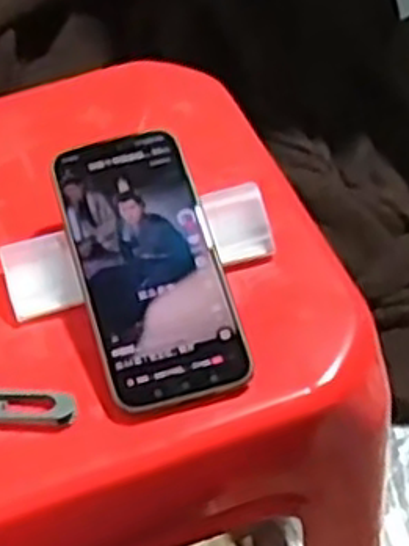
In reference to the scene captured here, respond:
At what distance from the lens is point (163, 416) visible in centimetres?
49.3

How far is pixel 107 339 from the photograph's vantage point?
19.74 inches

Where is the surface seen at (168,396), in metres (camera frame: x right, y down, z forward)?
(-0.019, 0.064, 0.492)

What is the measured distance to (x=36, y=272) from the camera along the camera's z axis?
1.757 ft

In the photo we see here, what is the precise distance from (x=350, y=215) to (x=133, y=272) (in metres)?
0.594

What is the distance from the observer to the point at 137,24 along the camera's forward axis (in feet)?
3.665

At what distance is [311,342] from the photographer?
523mm

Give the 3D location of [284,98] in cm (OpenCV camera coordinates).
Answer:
(9.3, -20.4, 115.3)

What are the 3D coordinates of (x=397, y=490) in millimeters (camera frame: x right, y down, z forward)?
(202, 228, 1009)

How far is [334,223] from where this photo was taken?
1.057 m

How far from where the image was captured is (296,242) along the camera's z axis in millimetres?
569

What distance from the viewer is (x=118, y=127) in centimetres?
63.2

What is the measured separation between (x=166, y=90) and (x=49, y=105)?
0.080 m

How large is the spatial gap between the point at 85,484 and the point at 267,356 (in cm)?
11.7

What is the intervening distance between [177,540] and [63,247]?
0.608ft

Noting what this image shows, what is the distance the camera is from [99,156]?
54.9cm
